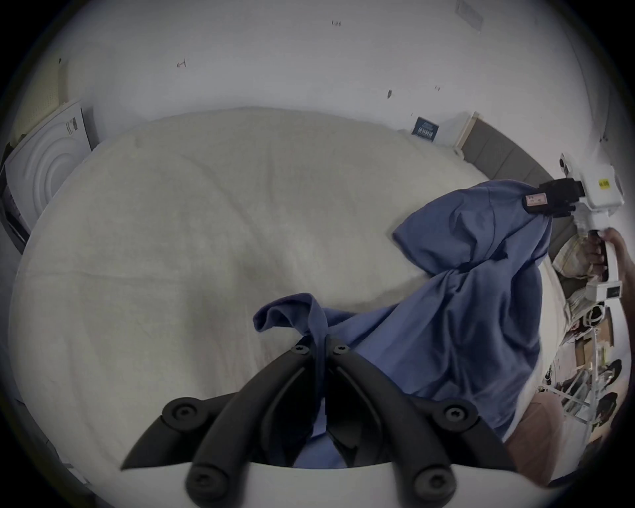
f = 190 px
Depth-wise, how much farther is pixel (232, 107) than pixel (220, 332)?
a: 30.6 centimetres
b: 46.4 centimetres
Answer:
b
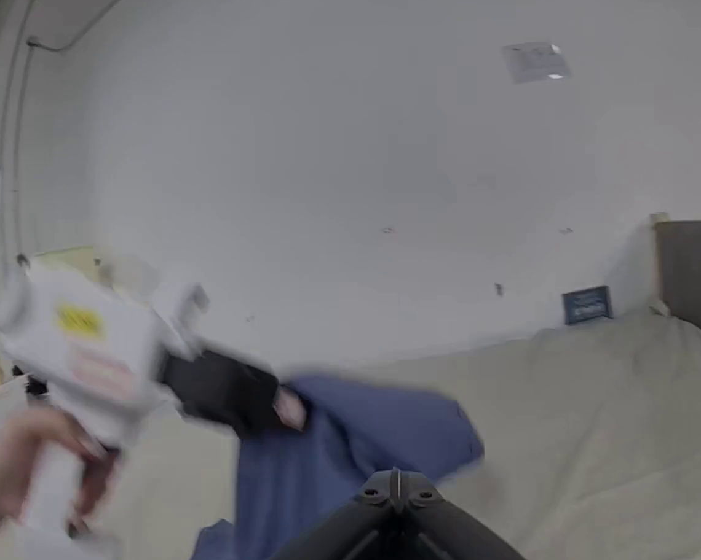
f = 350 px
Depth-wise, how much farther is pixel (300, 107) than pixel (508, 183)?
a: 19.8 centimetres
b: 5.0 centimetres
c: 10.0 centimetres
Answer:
a
